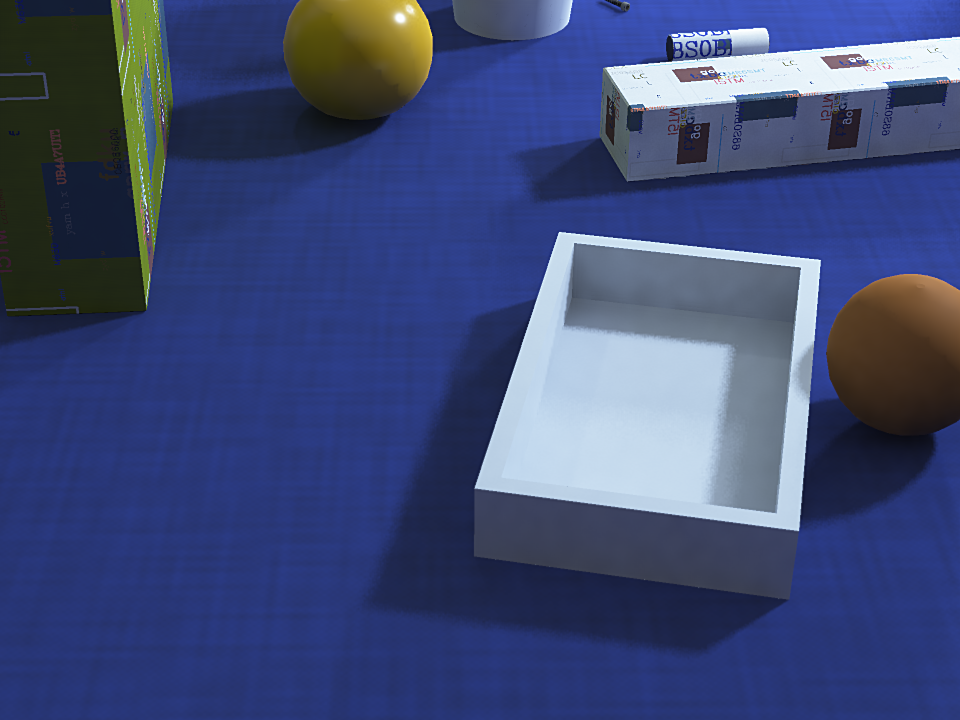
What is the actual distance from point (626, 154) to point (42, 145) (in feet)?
0.855

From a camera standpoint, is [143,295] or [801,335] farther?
[143,295]

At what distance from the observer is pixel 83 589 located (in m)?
0.558

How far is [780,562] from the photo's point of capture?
549 millimetres

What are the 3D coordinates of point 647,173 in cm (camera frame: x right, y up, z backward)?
(7.4, 8.3, -78.3)

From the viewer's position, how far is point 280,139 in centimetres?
81.6

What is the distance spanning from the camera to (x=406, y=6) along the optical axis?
0.805 meters

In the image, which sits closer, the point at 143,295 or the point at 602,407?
the point at 602,407

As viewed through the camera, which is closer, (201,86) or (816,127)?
(816,127)

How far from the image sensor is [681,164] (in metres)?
0.785

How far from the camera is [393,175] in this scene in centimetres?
78.8

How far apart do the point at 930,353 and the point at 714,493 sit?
86mm

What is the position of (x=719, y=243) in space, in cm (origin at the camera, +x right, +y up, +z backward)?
(10.0, 4.9, -74.0)

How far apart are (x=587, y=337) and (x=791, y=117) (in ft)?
0.578

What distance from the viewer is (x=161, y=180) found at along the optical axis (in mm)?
772

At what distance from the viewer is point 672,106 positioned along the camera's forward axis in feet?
2.519

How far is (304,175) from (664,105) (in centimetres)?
16.2
